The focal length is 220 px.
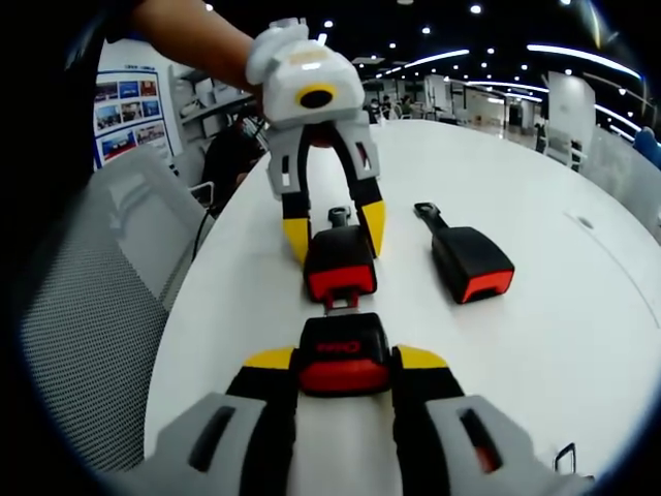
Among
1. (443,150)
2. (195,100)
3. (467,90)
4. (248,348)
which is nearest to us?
(248,348)

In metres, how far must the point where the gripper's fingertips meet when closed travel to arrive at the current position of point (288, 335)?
0.042

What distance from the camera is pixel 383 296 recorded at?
6.29 inches

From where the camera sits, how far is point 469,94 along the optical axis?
4059 millimetres

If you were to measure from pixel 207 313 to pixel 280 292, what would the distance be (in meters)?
0.073

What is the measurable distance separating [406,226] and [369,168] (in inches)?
3.24

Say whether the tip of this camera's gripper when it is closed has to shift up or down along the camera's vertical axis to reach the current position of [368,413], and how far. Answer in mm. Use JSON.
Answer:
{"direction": "down", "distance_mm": 25}

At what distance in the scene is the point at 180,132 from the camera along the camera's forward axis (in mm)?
1592

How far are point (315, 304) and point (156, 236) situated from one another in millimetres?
277

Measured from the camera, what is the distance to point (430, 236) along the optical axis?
210 millimetres

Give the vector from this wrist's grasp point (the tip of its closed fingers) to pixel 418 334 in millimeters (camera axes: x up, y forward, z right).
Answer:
(9, 4, 49)

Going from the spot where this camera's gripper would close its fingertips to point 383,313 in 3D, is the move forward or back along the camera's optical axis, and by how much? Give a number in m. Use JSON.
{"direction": "forward", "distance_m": 0.022}

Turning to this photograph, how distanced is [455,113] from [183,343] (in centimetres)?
681.7

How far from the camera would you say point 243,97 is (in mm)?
1667

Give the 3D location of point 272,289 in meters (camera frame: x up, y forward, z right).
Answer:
(-0.031, 0.180, -0.057)

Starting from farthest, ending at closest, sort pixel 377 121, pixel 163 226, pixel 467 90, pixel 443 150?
pixel 467 90
pixel 377 121
pixel 443 150
pixel 163 226

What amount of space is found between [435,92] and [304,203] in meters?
6.782

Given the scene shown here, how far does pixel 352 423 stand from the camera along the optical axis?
91 millimetres

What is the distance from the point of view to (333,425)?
9.1 centimetres

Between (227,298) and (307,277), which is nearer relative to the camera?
(307,277)

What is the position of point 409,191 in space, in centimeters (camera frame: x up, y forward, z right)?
(9.1, 30.0, 10.5)

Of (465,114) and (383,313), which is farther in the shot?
(465,114)

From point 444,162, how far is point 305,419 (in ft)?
1.629

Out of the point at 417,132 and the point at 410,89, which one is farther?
the point at 410,89

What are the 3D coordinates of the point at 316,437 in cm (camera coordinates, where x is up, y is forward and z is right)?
(-9.8, 8.5, -1.2)

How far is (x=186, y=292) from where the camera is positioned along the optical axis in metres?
0.188

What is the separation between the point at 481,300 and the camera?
0.454ft
